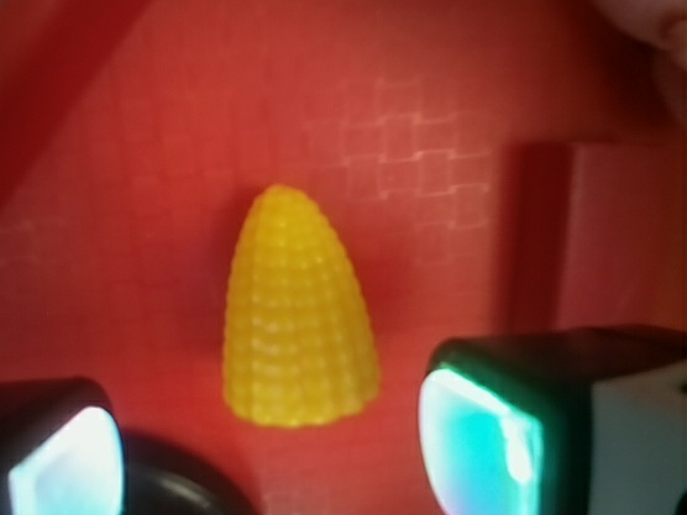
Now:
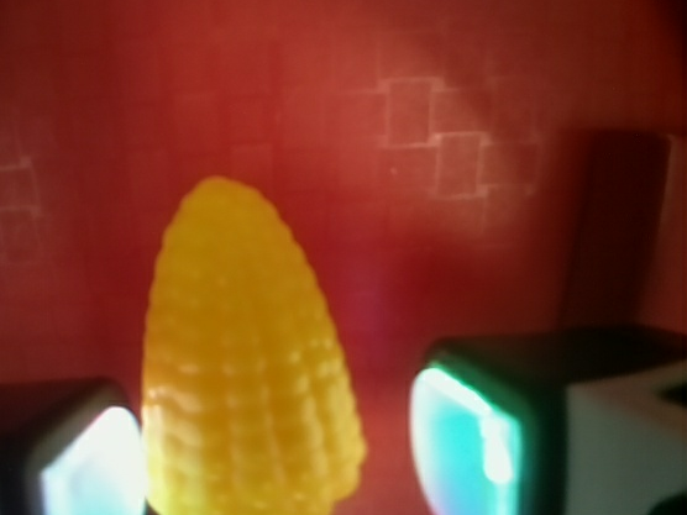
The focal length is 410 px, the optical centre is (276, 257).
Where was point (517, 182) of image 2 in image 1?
[477, 181]
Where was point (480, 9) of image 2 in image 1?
[444, 66]
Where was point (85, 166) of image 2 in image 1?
[175, 179]
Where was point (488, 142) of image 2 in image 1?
[456, 154]
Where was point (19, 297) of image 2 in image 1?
[117, 280]
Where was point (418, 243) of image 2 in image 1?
[412, 227]
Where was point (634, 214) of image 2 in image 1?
[558, 196]
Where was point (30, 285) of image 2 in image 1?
[127, 271]
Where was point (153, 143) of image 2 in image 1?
[225, 162]
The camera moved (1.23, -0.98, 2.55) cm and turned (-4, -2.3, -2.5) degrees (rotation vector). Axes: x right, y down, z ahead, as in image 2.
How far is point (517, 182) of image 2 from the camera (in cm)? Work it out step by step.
Same point in image 1: (477, 181)
Lens distortion: small
With the camera's turn undone = (477, 181) rotated by (4, 2.3, 2.5) degrees = (505, 159)
Disparity in y = 159 - 182 = -23 px
Pixels from centre = 159 - 257 = -98 px
Depth = (focal length * move down - pixels from centre * move ahead) / disparity = (410 * (-0.98) - (-98) * 2.55) / (-23) = (-401.8 - (-249.9)) / (-23) = -151.9 / (-23) = 6.6 cm
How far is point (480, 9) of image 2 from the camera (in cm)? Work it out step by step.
Same point in image 1: (444, 66)
Lens distortion: too large to triangulate
Depth by eye ≈ 5.6 cm
